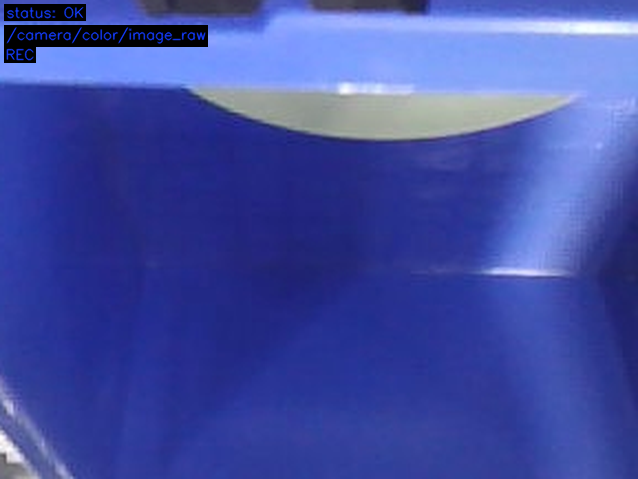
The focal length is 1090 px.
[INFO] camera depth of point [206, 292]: 0.668 m
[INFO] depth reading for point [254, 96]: 0.446 m
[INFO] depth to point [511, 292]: 0.676 m
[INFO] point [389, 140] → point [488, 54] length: 0.314 m
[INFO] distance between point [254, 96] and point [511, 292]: 0.287 m
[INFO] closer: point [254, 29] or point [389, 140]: point [254, 29]
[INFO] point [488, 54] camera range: 0.203 m
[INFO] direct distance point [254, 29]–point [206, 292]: 0.478 m
